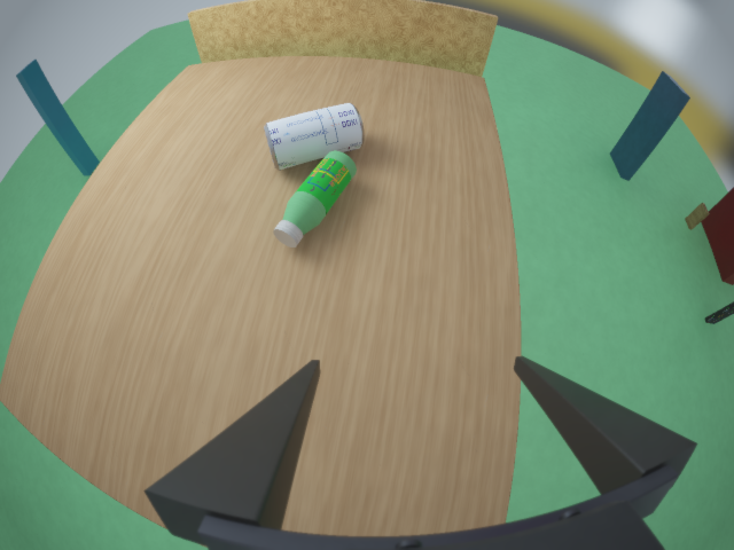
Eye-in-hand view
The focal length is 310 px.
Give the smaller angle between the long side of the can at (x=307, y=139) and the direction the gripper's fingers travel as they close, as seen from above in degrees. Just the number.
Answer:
22
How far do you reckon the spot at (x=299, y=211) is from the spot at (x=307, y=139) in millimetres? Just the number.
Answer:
106
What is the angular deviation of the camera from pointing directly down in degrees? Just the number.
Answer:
27
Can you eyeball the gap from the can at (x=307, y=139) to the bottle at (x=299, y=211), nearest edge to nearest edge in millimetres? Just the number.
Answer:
10
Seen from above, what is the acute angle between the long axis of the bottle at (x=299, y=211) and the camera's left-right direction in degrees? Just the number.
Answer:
64
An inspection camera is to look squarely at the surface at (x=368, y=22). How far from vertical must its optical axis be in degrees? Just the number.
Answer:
90
